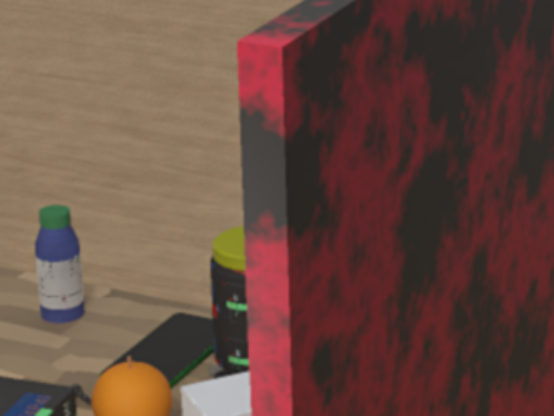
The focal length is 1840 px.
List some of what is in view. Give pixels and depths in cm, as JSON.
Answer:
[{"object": "phone", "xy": [174, 346], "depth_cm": 173.8}, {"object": "bottle", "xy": [59, 266], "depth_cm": 178.6}]

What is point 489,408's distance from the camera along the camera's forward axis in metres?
1.04

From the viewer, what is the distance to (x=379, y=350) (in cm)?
87.2

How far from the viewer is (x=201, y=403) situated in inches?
58.30

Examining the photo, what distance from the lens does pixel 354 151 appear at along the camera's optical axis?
80.8 centimetres

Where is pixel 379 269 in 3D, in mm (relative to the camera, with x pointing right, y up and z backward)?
(48, -29, -856)

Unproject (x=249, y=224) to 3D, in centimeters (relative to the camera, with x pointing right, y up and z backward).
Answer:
(-1.1, -0.7, -76.4)

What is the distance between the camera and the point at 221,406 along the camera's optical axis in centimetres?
147.5

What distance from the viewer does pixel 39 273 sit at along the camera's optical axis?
1.80 m

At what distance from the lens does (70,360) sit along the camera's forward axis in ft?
5.70

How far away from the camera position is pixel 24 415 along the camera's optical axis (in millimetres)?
1509
